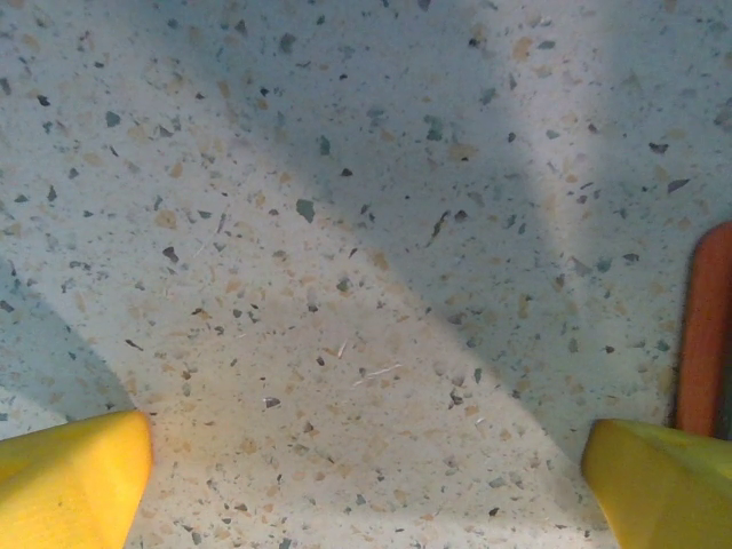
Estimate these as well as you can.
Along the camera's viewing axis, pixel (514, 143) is 3 inches out.
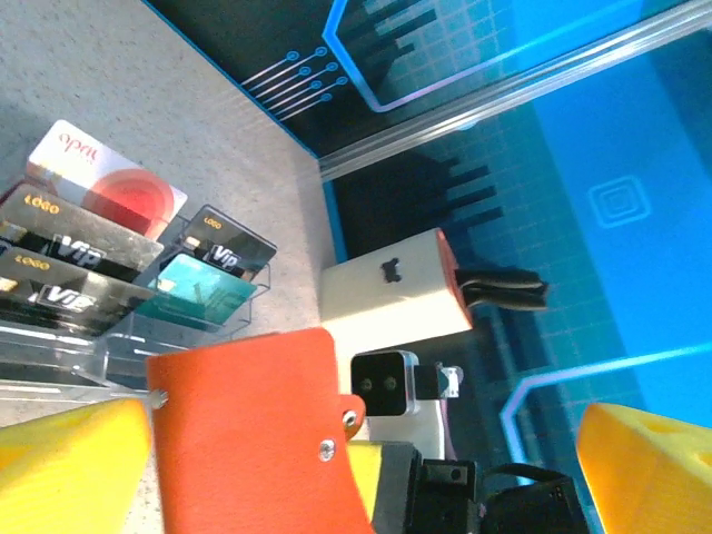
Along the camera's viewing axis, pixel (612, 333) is 26 inches out.
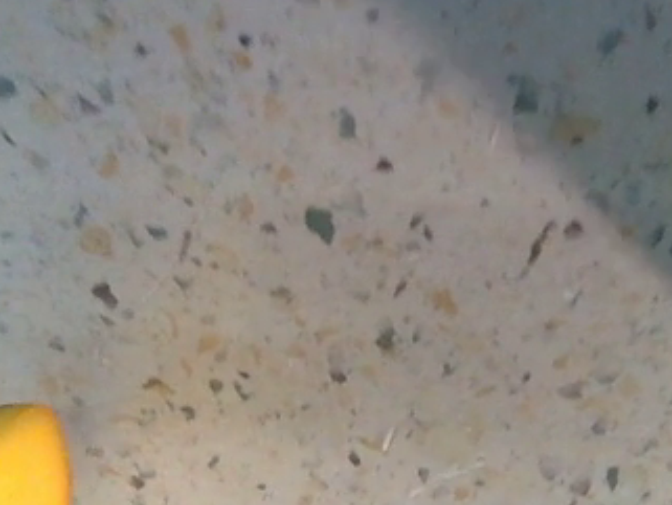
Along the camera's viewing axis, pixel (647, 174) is 3 inches out.
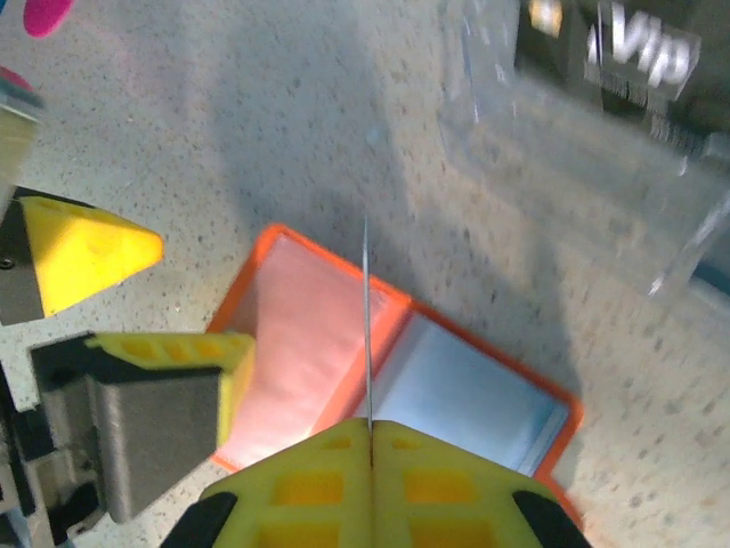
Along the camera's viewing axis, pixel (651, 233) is 6 inches out.
